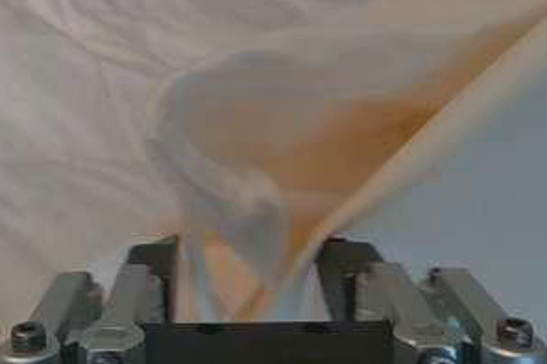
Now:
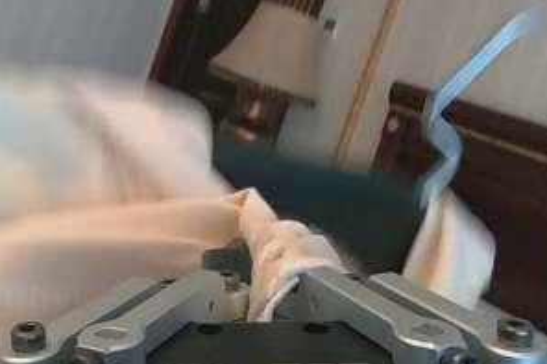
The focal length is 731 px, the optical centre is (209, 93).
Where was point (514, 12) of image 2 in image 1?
out of view
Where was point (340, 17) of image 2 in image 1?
out of view
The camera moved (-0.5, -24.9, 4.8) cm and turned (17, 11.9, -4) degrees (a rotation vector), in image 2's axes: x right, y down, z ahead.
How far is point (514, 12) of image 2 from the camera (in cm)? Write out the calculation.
Match in image 1: out of view, so can't triangulate
Depth by eye ≈ 225.9 cm
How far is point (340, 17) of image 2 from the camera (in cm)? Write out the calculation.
Match in image 1: out of view, so can't triangulate
Depth by eye ≈ 285.9 cm
